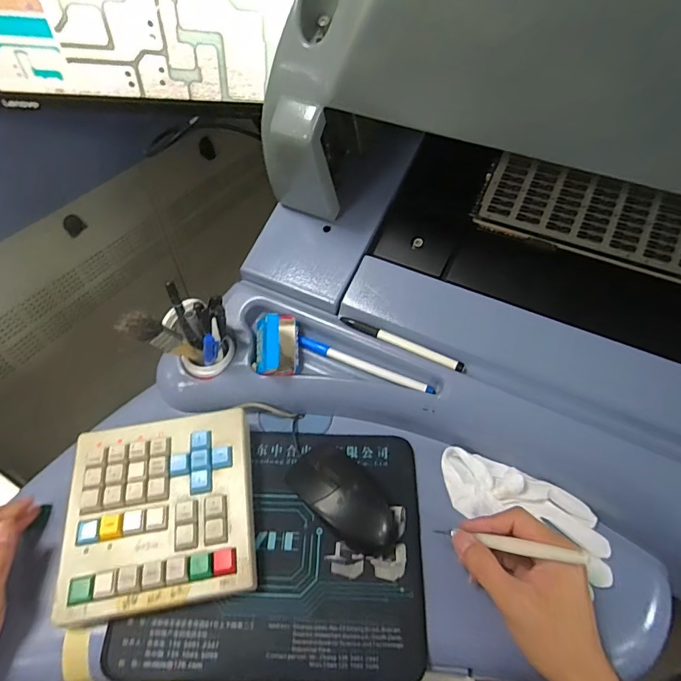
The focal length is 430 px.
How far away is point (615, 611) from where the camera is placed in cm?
39.7

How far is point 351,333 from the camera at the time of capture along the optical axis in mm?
458

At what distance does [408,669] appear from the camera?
0.341 m

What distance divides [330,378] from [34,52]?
47.4cm

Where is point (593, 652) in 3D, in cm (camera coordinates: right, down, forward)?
(17.6, 21.7, 30.2)

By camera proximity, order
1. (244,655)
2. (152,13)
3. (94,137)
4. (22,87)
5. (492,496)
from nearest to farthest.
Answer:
(244,655), (492,496), (152,13), (22,87), (94,137)

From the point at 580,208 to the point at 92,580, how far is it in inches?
21.98

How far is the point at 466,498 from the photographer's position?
405 mm

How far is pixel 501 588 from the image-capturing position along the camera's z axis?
1.024 feet

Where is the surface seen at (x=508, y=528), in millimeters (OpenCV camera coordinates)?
(129, 144, 334)

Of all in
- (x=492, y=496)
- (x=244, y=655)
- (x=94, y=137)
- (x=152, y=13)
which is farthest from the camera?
(x=94, y=137)

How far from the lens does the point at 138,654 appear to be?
343 mm

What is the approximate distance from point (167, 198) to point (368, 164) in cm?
56.7

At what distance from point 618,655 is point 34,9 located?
2.701 ft

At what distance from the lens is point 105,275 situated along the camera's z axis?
2.797ft

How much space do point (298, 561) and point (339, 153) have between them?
0.412 metres

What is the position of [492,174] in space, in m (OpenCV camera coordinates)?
(0.165, -0.180, 0.471)

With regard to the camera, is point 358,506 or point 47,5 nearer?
point 358,506

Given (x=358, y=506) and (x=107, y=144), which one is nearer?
(x=358, y=506)

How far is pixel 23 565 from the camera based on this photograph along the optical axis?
38.1cm

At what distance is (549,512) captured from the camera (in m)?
0.401

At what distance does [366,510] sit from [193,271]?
82.3 cm

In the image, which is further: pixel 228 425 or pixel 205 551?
pixel 228 425
